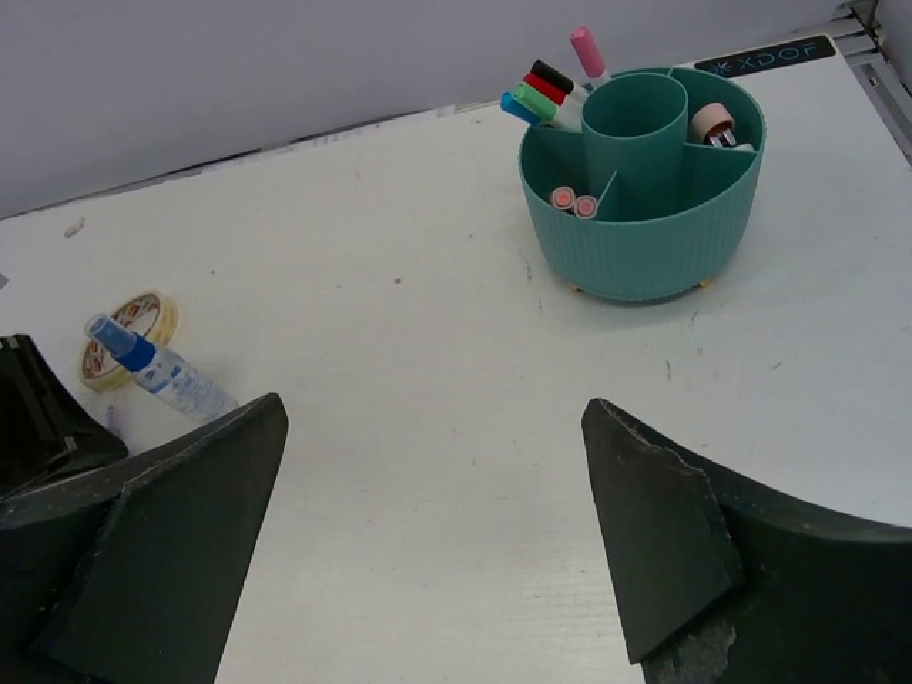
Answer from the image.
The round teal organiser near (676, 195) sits 276 mm from the gripper's fingertips.
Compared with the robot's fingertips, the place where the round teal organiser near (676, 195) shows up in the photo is higher.
